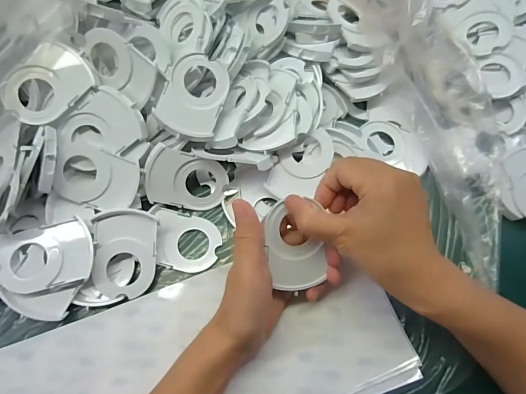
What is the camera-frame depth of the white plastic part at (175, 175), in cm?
35.3
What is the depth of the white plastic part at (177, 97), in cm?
33.7
